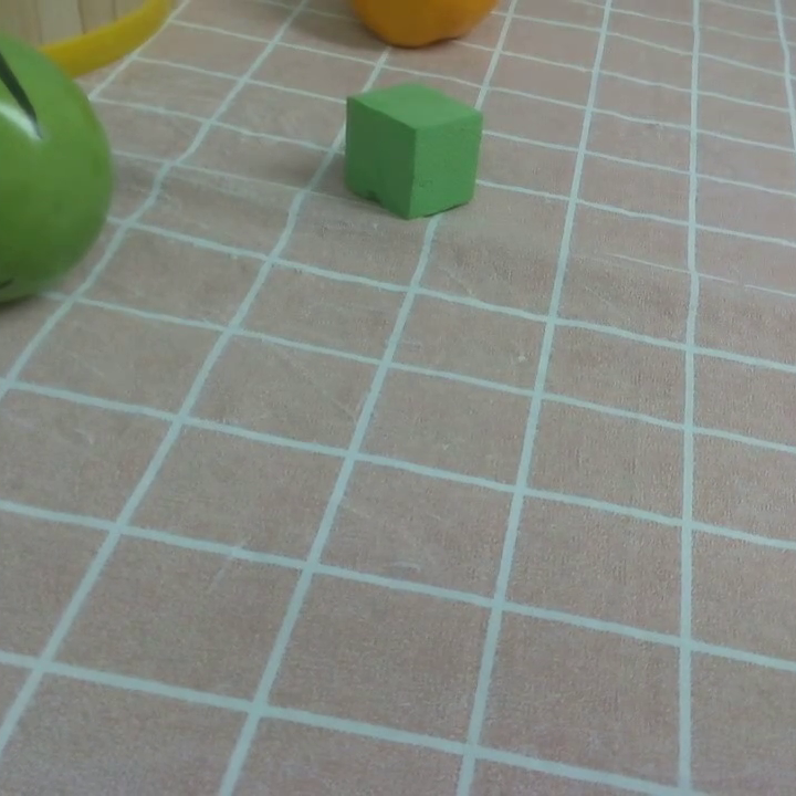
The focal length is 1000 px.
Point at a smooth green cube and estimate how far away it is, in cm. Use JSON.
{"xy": [411, 149], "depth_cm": 34.0}
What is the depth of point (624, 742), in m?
0.220
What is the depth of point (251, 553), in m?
0.243
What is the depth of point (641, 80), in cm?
46.5
